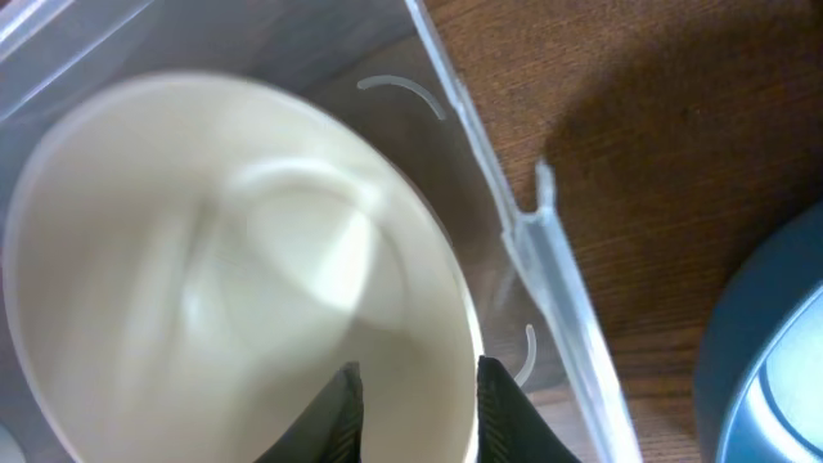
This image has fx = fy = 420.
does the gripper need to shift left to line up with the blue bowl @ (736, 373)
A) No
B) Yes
A) No

